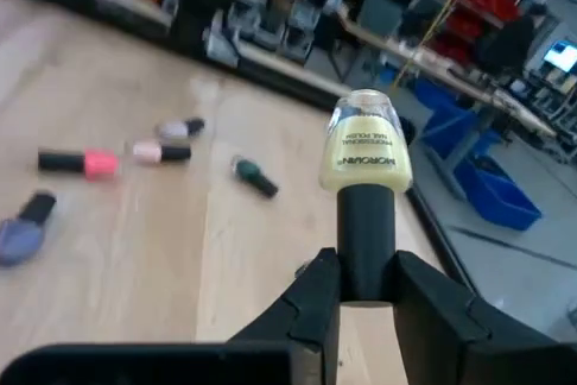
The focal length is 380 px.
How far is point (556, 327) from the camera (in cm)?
227.8
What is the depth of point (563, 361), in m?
0.037
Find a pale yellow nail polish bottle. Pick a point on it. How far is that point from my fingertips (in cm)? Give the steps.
Where the fingertips would meet: pixel (362, 265), depth: about 10.9 cm
Pale yellow nail polish bottle: pixel (361, 150), depth: about 10.9 cm
Ahead = object depth - fingertip depth = 10.9 - 10.9 = 0.0 cm
Right of the fingertips: about 0.0 cm
Down from the fingertips: about -3.2 cm
Distance = sqrt(ahead^2 + right^2 + down^2) = sqrt(0.0^2 + 0.0^2 + (-3.2)^2) = 3.2 cm
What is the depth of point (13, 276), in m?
0.240
